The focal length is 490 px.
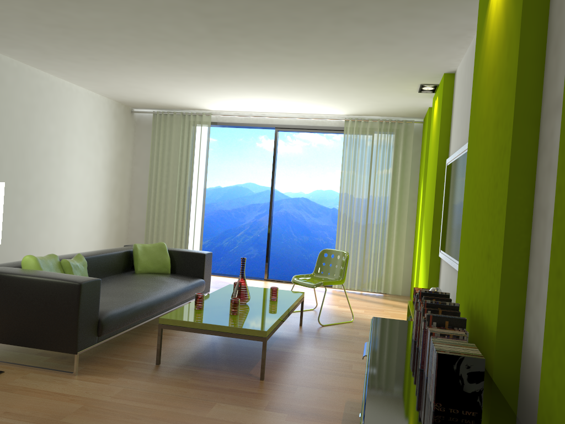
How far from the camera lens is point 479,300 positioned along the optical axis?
7.83 feet

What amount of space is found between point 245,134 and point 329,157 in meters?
2.45

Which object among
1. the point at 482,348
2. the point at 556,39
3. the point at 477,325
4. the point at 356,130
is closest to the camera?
the point at 556,39

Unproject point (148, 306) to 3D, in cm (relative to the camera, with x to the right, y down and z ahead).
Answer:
(-113, 79, 410)

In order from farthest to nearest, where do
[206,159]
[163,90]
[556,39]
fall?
1. [206,159]
2. [163,90]
3. [556,39]

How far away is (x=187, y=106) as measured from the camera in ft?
24.9

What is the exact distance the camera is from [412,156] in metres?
7.30

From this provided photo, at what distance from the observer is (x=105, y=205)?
7.51 m

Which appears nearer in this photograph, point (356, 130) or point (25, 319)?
point (25, 319)

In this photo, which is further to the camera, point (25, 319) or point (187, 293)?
point (187, 293)

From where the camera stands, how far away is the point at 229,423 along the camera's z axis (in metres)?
2.72

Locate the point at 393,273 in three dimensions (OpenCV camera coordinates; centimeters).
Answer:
(163, 90, 720)

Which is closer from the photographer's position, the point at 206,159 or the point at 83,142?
the point at 83,142

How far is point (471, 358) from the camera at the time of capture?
5.30 feet

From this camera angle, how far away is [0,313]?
3326 millimetres

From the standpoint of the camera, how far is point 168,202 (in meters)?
7.92

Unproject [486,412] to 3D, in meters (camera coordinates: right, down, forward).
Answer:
(0.69, 0.68, 1.66)

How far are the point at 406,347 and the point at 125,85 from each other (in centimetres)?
537

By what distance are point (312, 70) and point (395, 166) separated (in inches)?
105

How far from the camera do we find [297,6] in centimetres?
346

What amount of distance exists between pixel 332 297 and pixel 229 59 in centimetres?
350

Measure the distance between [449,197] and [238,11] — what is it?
2325 millimetres

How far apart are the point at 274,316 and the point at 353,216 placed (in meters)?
3.75
